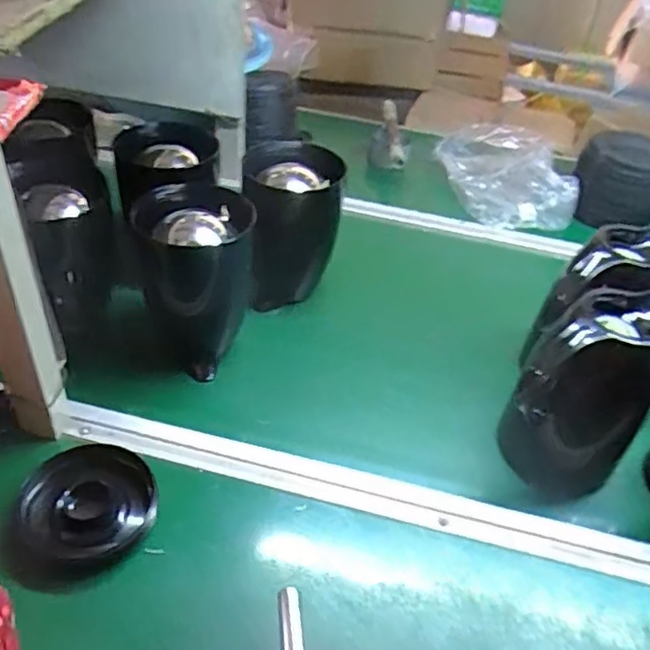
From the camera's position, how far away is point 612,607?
23.01 inches

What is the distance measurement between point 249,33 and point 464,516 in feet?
3.35

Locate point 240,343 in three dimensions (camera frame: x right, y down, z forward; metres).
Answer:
(-0.108, 0.023, 0.805)

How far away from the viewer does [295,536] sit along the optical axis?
23.73 inches

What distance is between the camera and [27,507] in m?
0.58

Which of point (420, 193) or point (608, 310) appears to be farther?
point (420, 193)

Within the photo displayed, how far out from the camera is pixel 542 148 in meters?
1.18

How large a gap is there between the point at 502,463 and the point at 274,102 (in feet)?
2.31

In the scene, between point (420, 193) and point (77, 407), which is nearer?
point (77, 407)

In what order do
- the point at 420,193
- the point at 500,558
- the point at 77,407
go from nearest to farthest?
the point at 500,558
the point at 77,407
the point at 420,193

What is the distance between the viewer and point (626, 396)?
2.097 ft

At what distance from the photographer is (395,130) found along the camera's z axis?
3.879 ft

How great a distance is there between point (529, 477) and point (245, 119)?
735 mm

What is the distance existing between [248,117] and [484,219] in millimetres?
431

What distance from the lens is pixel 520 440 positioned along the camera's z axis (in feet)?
2.17

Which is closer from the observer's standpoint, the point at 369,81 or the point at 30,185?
the point at 30,185

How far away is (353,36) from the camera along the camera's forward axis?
1.55 meters

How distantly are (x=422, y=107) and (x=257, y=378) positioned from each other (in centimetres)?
130.9

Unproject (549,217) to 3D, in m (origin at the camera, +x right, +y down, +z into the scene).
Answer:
(0.373, -0.179, 1.057)

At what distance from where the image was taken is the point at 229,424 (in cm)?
70.3

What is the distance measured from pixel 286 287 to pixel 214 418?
8.78 inches

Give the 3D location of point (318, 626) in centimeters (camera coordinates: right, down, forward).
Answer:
(-0.5, 25.6, 54.0)

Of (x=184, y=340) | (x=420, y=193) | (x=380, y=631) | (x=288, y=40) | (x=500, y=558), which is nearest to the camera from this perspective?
(x=380, y=631)
